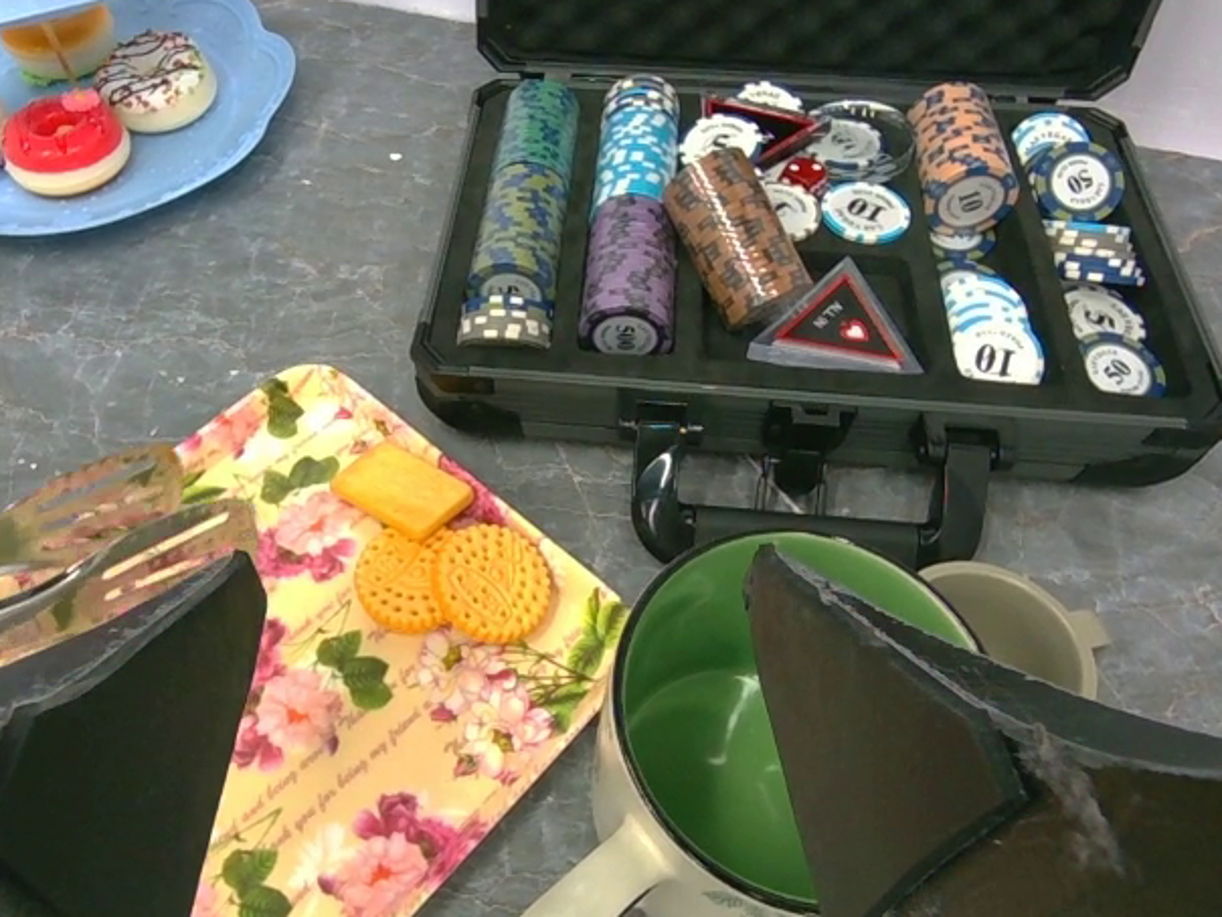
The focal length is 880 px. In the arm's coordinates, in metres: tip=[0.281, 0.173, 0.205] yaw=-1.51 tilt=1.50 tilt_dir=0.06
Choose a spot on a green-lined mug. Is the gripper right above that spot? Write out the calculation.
Green-lined mug: pixel (696, 855)
Where the gripper would land: (525, 837)
Gap right in the picture ~ 0.041 m
Gap up in the picture ~ -0.029 m
Picture right, in the arm's axes = (cos(yaw), sin(yaw)) = (cos(-1.51), sin(-1.51)) = (0.061, -0.998)
Picture up, in the arm's axes = (-sin(yaw), cos(yaw)) = (0.998, 0.061)
Move = gap right * picture right + gap up * picture up = 0.041 * (0.061, -0.998) + (-0.029) * (0.998, 0.061) = (-0.026, -0.043) m
New position = tip + move = (0.281, 0.173) + (-0.026, -0.043) = (0.255, 0.130) m
Distance to move = sqrt((-0.026)**2 + (-0.043)**2) = 0.050 m
Lined up (within 0.02 m)? 0.050 >= 0.02, so no
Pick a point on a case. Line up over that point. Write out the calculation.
Case: pixel (840, 41)
Where the gripper would land: (525, 837)
Gap right in the picture ~ 0.171 m
Gap up in the picture ~ 0.373 m
Picture right, in the arm's axes = (cos(yaw), sin(yaw)) = (cos(-1.51), sin(-1.51)) = (0.061, -0.998)
Picture up, in the arm's axes = (-sin(yaw), cos(yaw)) = (0.998, 0.061)
Move = gap right * picture right + gap up * picture up = 0.171 * (0.061, -0.998) + 0.373 * (0.998, 0.061) = (0.383, -0.148) m
New position = tip + move = (0.281, 0.173) + (0.383, -0.148) = (0.664, 0.025) m
Distance to move = sqrt(0.383**2 + (-0.148)**2) = 0.411 m
Already lined up (within 0.02 m)? 0.411 >= 0.02, so no
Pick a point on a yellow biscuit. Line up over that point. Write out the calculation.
Yellow biscuit: pixel (393, 486)
Where the gripper would land: (525, 837)
Gap right in the picture ~ -0.054 m
Gap up in the picture ~ 0.136 m
Picture right, in the arm's axes = (cos(yaw), sin(yaw)) = (cos(-1.51), sin(-1.51)) = (0.061, -0.998)
Picture up, in the arm's axes = (-sin(yaw), cos(yaw)) = (0.998, 0.061)
Move = gap right * picture right + gap up * picture up = -0.054 * (0.061, -0.998) + 0.136 * (0.998, 0.061) = (0.132, 0.062) m
New position = tip + move = (0.281, 0.173) + (0.132, 0.062) = (0.413, 0.235) m
Distance to move = sqrt(0.132**2 + 0.062**2) = 0.146 m
Already lined up (within 0.02 m)? 0.146 >= 0.02, so no
